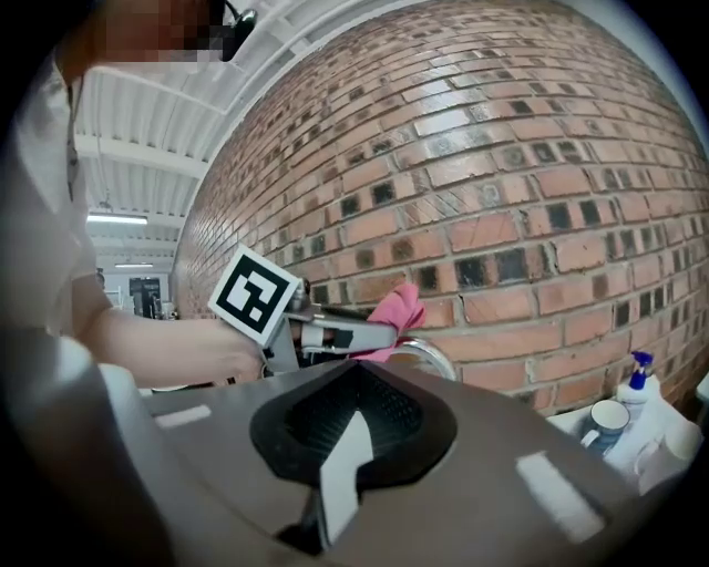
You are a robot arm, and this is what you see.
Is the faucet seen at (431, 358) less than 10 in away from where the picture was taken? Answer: Yes.
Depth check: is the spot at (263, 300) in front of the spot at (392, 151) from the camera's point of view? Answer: Yes.
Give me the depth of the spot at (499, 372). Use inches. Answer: 8.2 in.
